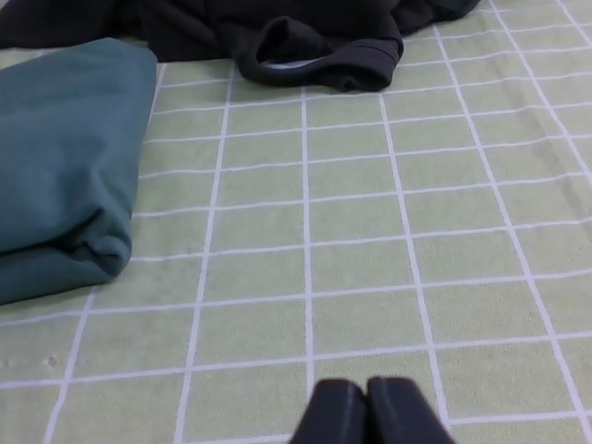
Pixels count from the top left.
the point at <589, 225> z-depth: 38.0 centimeters.
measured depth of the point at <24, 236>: 36.8 centimeters.
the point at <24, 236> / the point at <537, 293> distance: 21.2 centimeters.
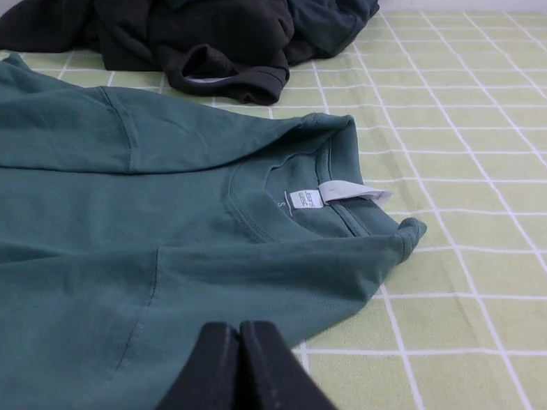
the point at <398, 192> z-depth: 41.7 centimeters.
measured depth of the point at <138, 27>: 55.4 centimeters.
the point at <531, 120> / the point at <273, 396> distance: 46.9 centimeters.
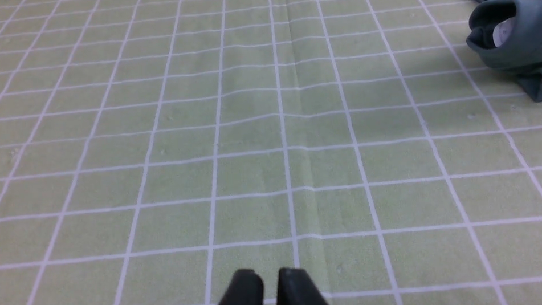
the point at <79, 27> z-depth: 52.8 centimeters.
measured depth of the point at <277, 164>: 33.2 centimeters.
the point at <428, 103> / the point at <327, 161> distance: 9.3 centimeters.
